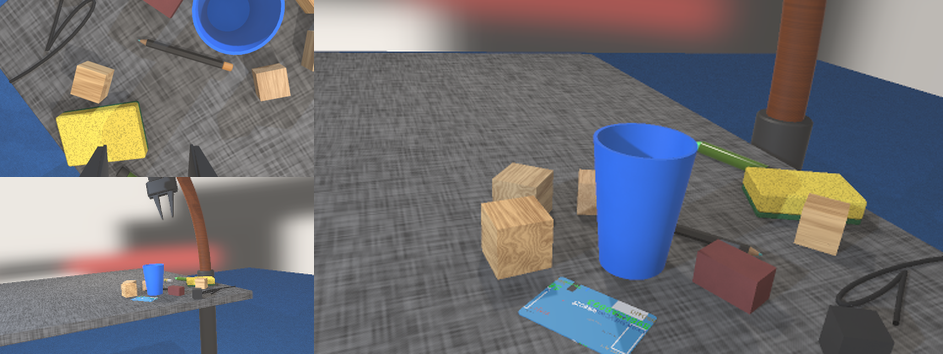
farther target (the point at x=50, y=69, the block located at x=162, y=0): the point at x=50, y=69
lens-to-pencil located at x=187, y=54 distance: 40.2 cm
line length the sponge located at x=103, y=130 to the block located at x=162, y=0: 18.2 cm
